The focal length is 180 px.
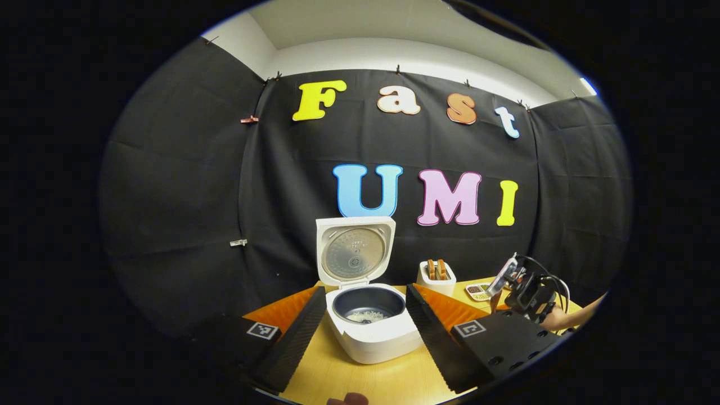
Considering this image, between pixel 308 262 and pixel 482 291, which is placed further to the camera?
pixel 308 262

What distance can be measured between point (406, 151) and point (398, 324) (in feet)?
2.61

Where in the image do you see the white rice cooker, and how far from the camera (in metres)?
[374, 337], 0.262 metres

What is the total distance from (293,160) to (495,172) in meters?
1.09

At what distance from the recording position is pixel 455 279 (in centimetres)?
52.1

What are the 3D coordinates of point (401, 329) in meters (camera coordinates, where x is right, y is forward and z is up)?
(0.085, 0.277, -0.287)

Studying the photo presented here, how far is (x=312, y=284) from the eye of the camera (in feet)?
2.85

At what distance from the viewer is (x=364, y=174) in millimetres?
830

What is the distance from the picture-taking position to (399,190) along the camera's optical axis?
0.83 meters

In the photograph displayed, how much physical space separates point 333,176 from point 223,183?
55.2cm

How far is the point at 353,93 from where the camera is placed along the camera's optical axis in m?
0.81

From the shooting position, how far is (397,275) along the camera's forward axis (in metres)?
0.85

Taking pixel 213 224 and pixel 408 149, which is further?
pixel 408 149

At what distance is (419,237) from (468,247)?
292 mm

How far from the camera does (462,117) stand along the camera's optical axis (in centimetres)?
78.3

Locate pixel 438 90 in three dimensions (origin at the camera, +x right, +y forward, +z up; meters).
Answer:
(0.465, 0.785, 0.772)

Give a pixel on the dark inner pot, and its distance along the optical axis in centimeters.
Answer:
(368, 306), 51.9 centimeters

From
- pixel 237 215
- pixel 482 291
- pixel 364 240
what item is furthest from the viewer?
pixel 237 215

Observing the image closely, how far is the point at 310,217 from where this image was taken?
0.84 m
